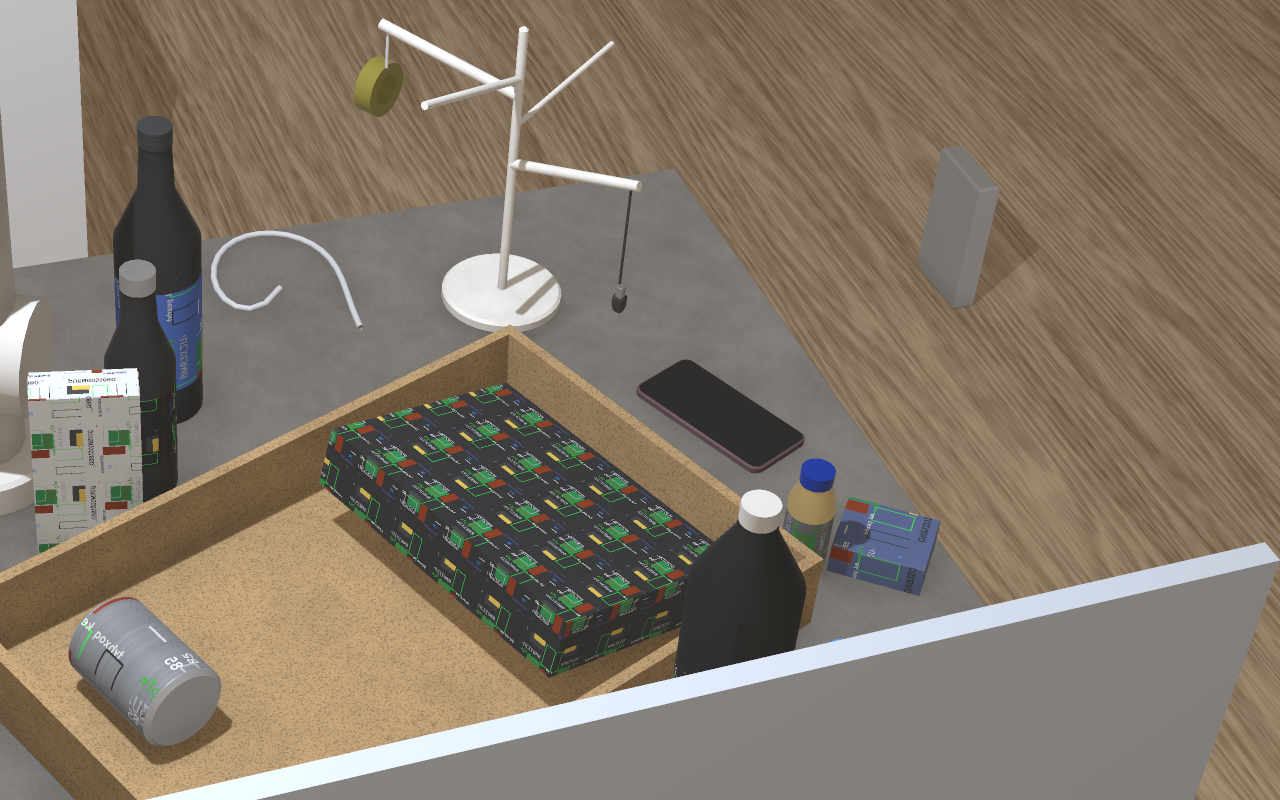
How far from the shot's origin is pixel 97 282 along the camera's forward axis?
7.992ft

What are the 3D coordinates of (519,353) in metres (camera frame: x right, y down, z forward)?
(-0.111, -0.043, 2.318)

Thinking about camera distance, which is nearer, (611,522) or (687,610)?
(687,610)

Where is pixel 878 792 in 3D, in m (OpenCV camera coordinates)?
(0.170, 0.280, 1.794)

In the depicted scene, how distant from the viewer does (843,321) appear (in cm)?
390.0

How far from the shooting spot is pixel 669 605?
2.09m

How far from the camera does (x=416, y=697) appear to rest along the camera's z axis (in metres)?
2.05

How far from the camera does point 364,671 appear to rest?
2.07 m

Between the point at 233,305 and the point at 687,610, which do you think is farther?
the point at 233,305

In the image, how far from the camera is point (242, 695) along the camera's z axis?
203.3cm

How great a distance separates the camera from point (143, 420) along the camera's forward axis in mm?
2143

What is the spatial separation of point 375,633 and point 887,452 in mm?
1672

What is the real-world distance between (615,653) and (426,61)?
2407 mm

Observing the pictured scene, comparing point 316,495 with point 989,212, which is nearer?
point 316,495

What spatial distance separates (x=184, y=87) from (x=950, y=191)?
51.30 inches

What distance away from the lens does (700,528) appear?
7.277ft

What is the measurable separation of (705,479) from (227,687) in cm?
45.0
